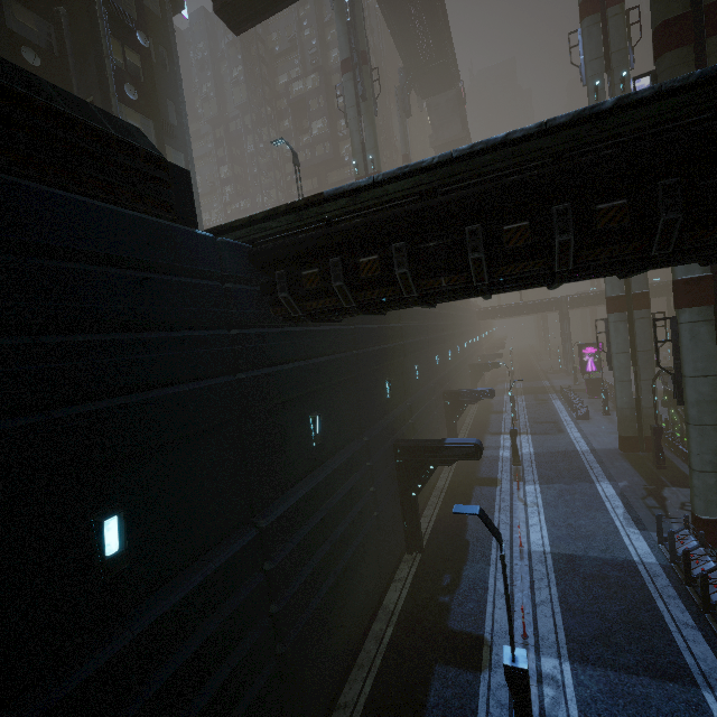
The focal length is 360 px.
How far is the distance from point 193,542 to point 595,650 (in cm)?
1146

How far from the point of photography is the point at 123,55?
16469mm

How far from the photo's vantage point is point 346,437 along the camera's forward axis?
1192cm

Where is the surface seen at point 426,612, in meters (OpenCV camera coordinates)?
(2.31, 8.67, 12.24)

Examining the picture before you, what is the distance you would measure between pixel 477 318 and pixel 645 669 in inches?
2078

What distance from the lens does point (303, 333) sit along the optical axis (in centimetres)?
966

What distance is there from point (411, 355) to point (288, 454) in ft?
41.9

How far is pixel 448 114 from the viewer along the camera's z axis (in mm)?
51875

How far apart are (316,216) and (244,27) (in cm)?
1777

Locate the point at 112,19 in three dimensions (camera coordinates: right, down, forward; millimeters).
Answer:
(-10986, -15140, 16016)

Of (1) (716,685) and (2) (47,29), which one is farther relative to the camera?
(2) (47,29)

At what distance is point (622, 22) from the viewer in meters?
21.1

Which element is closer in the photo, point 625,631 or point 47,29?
point 625,631

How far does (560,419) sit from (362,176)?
89.3 feet

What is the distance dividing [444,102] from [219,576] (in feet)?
201

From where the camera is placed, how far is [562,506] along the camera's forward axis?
701 inches

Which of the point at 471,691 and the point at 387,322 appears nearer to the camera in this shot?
the point at 471,691

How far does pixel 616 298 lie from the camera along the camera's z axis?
73.9 feet

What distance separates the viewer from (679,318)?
13375mm

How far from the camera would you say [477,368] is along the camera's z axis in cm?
4247

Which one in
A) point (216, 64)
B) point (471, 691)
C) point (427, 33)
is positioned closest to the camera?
point (471, 691)

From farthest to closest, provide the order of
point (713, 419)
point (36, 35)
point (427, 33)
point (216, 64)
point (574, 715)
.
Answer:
1. point (216, 64)
2. point (427, 33)
3. point (36, 35)
4. point (713, 419)
5. point (574, 715)

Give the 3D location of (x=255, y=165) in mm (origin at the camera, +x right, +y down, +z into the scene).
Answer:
(-14779, -27863, 51688)
